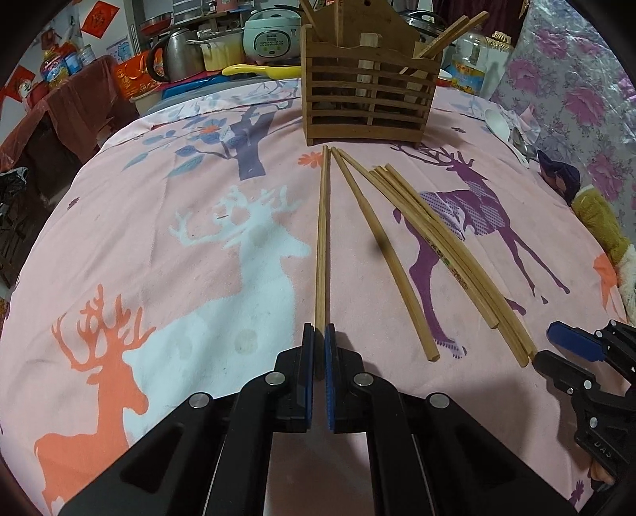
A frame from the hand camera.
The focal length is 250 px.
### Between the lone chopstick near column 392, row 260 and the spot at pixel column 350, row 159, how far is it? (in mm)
around 123mm

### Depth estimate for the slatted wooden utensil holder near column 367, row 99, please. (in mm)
around 206mm

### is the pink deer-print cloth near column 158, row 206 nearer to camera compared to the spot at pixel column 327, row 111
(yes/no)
yes

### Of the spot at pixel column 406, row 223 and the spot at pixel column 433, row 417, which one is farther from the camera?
the spot at pixel column 406, row 223

